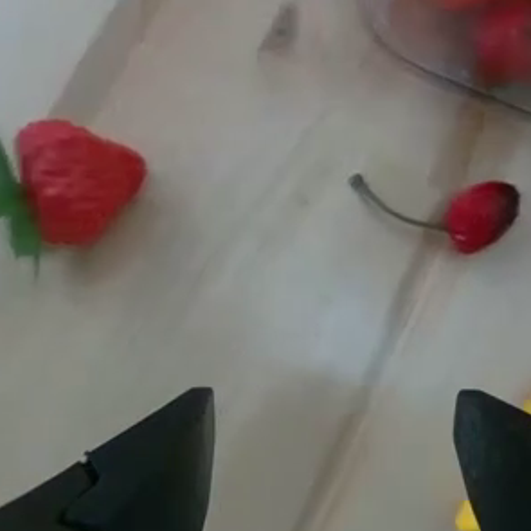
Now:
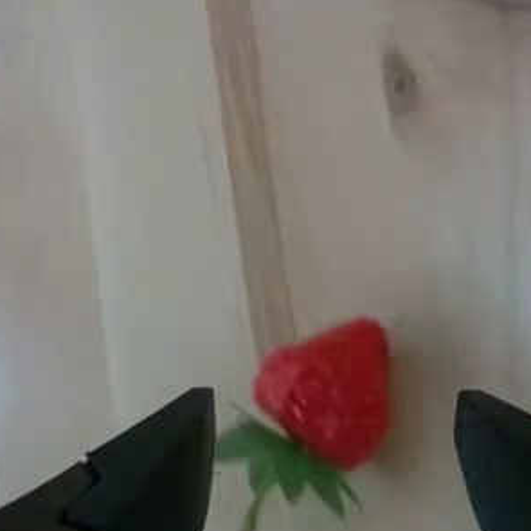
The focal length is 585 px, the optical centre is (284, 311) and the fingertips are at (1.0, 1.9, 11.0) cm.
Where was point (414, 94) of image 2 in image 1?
[289, 43]
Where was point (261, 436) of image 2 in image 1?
out of view
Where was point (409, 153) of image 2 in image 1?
[251, 83]
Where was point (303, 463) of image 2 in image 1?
[17, 207]
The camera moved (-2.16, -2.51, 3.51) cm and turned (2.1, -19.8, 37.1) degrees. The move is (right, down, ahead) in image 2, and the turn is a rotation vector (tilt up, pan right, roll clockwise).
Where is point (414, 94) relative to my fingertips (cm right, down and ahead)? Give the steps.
Same point in image 1: (289, 43)
Lens distortion: small
Corrected for the turn = (289, 43) rotated by (-2.1, 19.8, -37.1) degrees = (322, 52)
Parallax in x = 322 - 414 = -92 px
Pixels from centre = 322 - 284 = 38 px
Depth = (focal length × move right - pixels from centre × move ahead) / parallax = (585 × (-2.16) - 38 × 3.51) / (-92) = (-1263.6 - 133.38) / (-92) = -1396.98 / (-92) = 15.2 cm
Right of the camera = (x - centre x) × depth / focal length = (414 - 284) × 15.2 / 585 = 3.4 cm
Down from the camera = (y - centre y) × depth / focal length = (94 - 311) × 15.2 / 585 = -5.6 cm
Offset = (right, down, depth) - fingertips = (3.4, -5.6, 15.2) - (1.0, 1.9, 11.0) = (2.4, -7.5, 4.2) cm
Between the fingers? no
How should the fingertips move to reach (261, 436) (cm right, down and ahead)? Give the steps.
Same point in image 1: out of view, so can't triangulate
Depth ≈ 12.9 cm
Right of the camera = (x - centre x) × depth / focal length = (261 - 284) × 12.9 / 585 = -0.5 cm
Down from the camera = (y - centre y) × depth / focal length = (436 - 311) × 12.9 / 585 = 2.8 cm
Offset = (right, down, depth) - fingertips = (-0.5, 2.8, 12.9) - (1.0, 1.9, 11.0) = (-1.5, 0.9, 1.9) cm
Between the fingers? no
